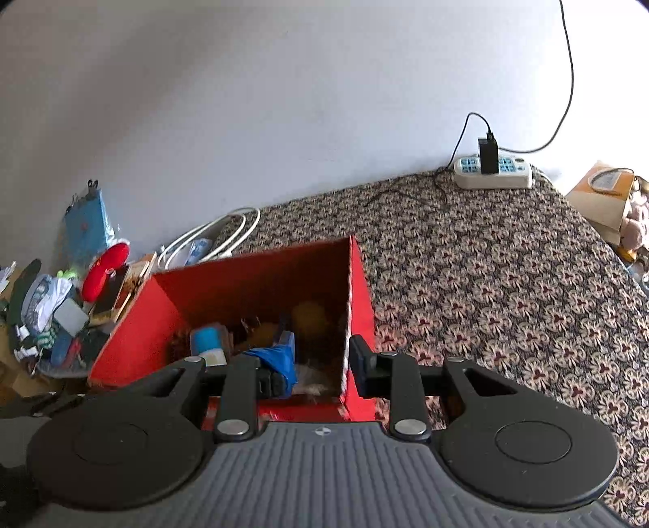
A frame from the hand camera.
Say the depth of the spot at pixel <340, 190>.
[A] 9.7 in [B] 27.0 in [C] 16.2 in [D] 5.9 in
[B] 27.0 in
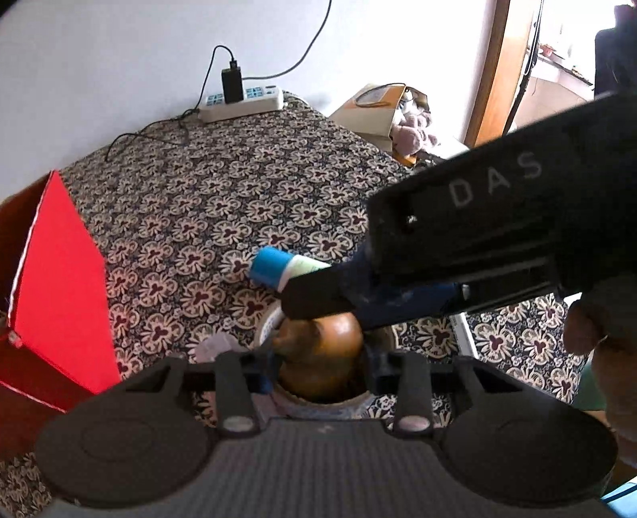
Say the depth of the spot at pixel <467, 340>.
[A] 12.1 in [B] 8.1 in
[B] 8.1 in
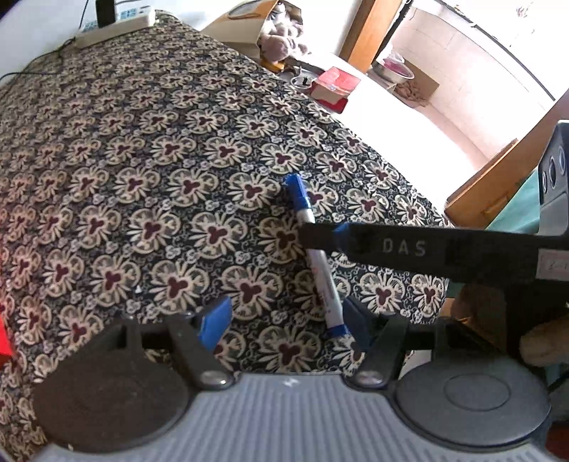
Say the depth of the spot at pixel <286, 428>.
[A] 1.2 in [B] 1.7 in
[B] 1.7 in
